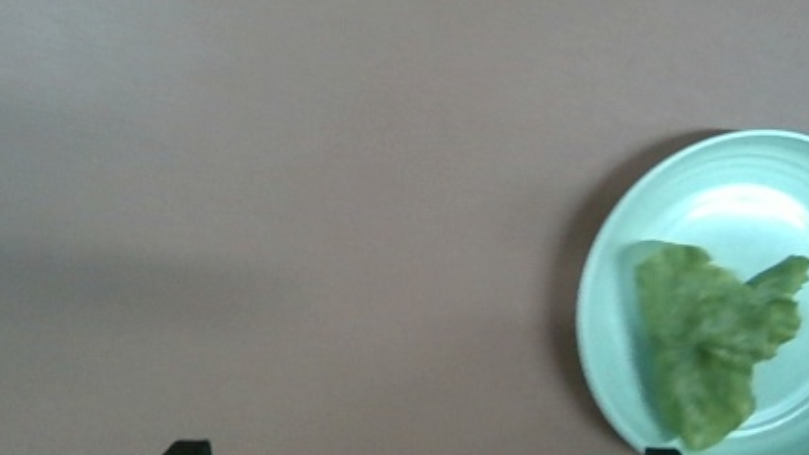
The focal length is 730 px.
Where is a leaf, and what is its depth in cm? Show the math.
Pixel: (713, 324)
Edges: (705, 447), (723, 269)
Apparent size = √((723 - 705)² + (447 - 269)²) = 179 px
True size ≈ 9.7 cm
Depth = focal length × true size / apparent size = 730 × 9.7 / 179 = 39.6 cm
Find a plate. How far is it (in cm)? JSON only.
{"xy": [759, 198], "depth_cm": 40.9}
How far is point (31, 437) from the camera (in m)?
0.387
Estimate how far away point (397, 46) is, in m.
0.387
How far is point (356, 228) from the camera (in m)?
0.395
